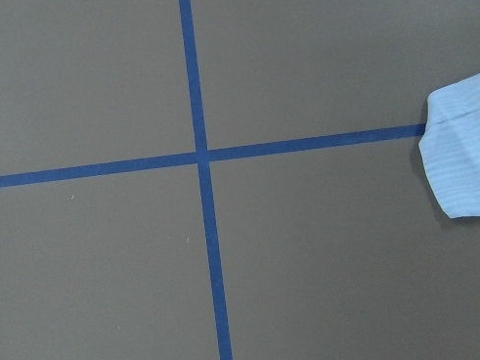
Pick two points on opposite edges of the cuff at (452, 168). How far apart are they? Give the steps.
Actual span ≈ 11.0 cm
Endpoints: (452, 84), (452, 218)
Span in the image = 218 - 84 = 134 px
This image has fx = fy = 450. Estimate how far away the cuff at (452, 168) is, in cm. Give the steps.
Distance from the camera = focal length · actual span / span in the image = 450 · 11.0 / 134 = 36.9 cm
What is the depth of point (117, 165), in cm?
39.0
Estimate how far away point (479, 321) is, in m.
0.36
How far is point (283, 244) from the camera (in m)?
0.37
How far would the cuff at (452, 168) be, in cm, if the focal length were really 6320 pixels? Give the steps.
Distance from the camera = focal length · actual span / span in the image = 6320 · 11.0 / 134 = 518.8 cm
